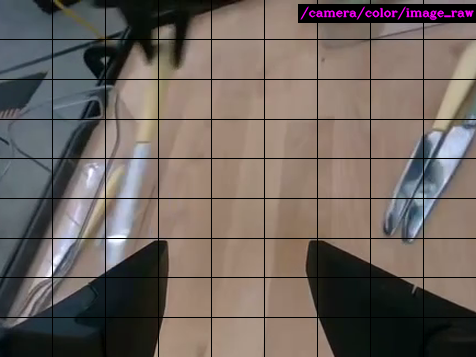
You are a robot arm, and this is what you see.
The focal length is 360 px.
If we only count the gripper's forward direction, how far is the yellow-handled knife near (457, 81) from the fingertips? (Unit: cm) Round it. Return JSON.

{"value_cm": 24}

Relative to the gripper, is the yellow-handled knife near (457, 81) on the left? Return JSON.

{"value": false}

